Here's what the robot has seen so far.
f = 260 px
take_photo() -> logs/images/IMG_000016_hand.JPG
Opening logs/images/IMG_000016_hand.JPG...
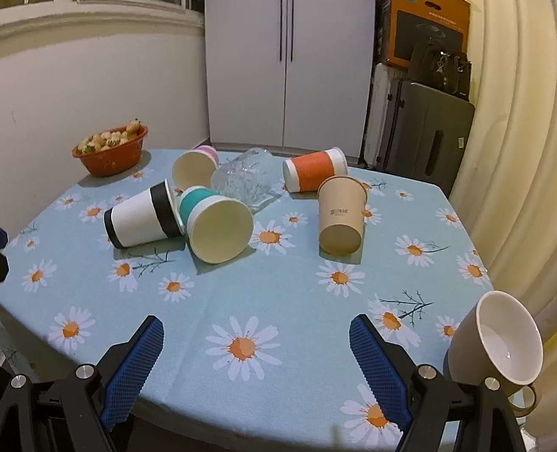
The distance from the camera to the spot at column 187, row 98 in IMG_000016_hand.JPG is 135.6 cm.
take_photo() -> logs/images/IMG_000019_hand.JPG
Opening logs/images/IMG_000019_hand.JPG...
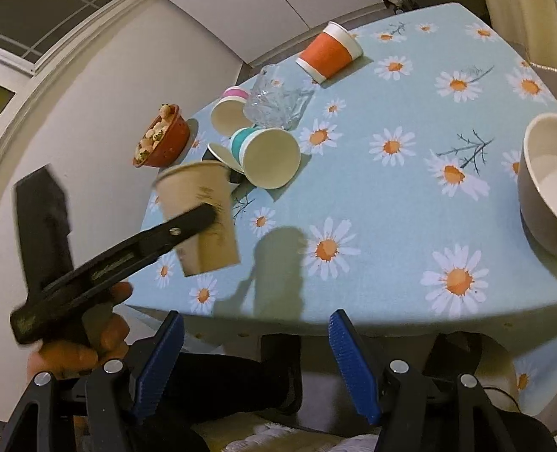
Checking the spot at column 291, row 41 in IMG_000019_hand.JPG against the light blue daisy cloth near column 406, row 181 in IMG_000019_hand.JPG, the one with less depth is the light blue daisy cloth near column 406, row 181 in IMG_000019_hand.JPG.
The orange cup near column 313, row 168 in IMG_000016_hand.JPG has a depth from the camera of 39.7 cm.
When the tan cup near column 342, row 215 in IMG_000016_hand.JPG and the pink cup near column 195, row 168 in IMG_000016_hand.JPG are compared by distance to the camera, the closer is the tan cup.
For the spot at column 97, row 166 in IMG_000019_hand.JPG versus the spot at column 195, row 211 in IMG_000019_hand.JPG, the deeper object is the spot at column 97, row 166 in IMG_000019_hand.JPG.
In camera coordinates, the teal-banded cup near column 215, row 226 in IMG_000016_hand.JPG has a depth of 26.8 cm.
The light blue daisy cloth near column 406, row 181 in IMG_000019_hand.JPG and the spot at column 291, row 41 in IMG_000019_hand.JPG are 158.4 cm apart.
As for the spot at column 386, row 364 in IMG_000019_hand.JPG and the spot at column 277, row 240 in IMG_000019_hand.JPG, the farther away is the spot at column 277, row 240 in IMG_000019_hand.JPG.
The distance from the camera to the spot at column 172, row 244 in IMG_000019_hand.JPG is 16.3 cm.
